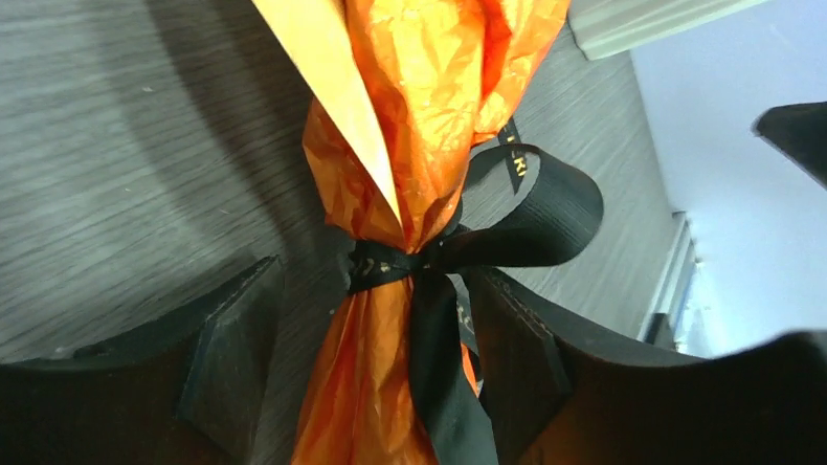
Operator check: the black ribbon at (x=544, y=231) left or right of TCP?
right

